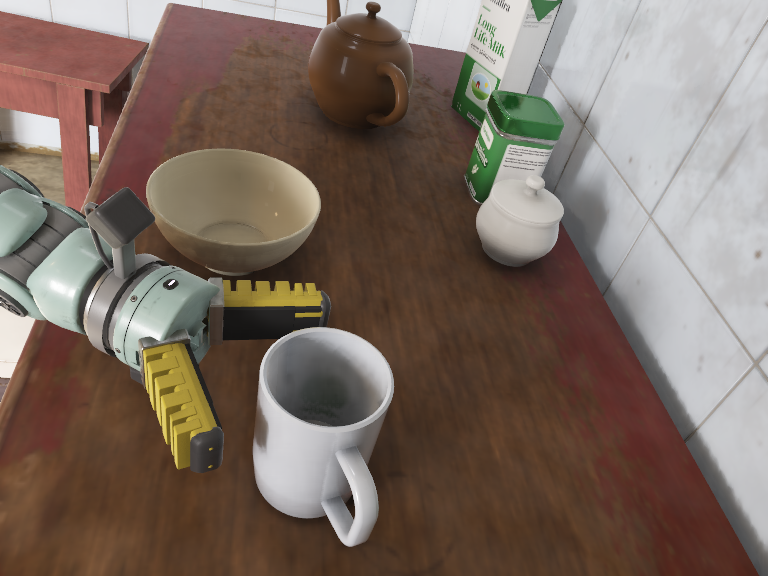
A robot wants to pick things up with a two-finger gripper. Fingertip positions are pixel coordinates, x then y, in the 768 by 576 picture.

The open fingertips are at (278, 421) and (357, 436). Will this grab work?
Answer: No

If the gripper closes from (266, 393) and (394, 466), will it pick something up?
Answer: No

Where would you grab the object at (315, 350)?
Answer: [[242, 416], [391, 440]]

